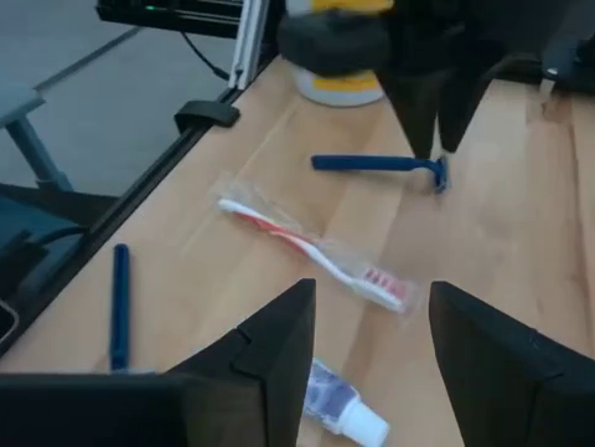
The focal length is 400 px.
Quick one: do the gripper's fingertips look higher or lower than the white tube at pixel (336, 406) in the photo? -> higher
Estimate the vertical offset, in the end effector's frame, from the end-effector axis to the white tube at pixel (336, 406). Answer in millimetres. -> down by 98mm
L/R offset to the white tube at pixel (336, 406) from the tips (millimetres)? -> left by 14mm
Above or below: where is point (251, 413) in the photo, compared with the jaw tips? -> below
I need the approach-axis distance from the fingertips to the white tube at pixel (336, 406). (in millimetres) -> 59mm
